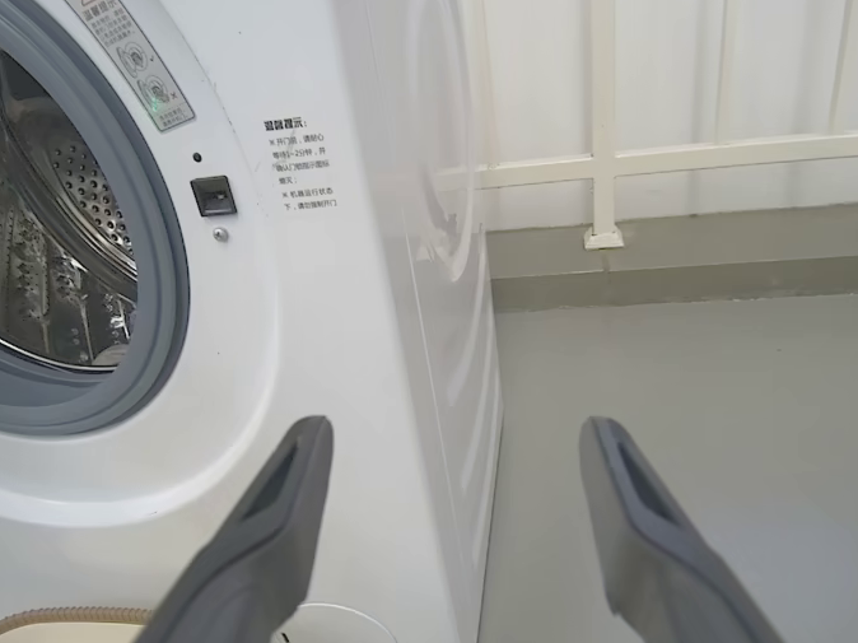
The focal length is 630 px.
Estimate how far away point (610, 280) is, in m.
0.976
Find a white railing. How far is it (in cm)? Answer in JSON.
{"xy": [604, 164], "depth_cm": 94.3}
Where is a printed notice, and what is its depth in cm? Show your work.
Position in the image: (298, 145)
Opposite edges: (292, 117), (311, 212)
Size in the image = √((311 - 292)² + (212 - 117)²) = 97 px
Real size ≈ 4.5 cm
Depth = focal length × real size / size in the image = 630 × 4.5 / 97 = 29.2 cm
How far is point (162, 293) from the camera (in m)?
0.371
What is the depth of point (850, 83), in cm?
92.9
